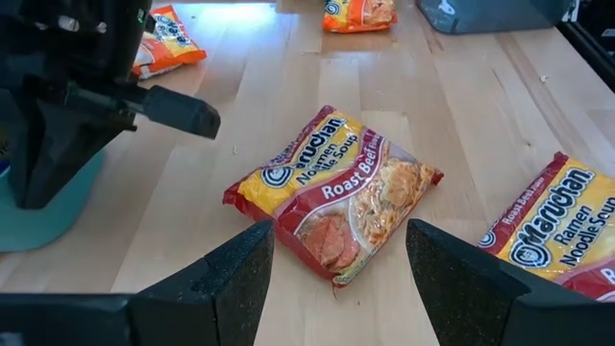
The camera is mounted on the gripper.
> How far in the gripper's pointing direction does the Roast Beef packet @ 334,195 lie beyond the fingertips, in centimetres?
10.8 centimetres ahead.
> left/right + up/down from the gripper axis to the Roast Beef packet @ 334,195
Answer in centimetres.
It's 0.7 centimetres right and 3.4 centimetres down.
